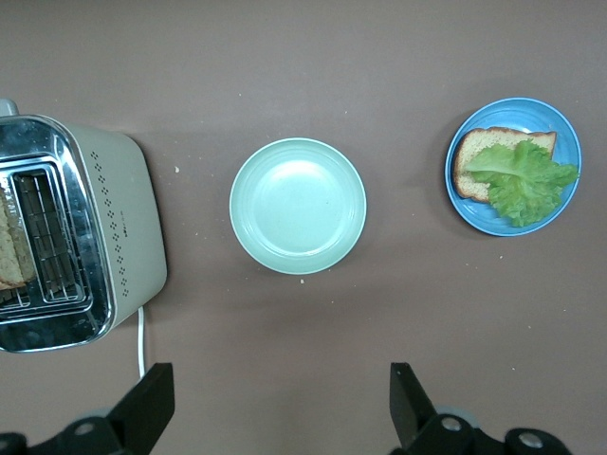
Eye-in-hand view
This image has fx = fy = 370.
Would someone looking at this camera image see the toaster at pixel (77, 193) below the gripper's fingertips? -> no
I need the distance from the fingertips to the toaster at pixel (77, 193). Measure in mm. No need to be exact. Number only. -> 321
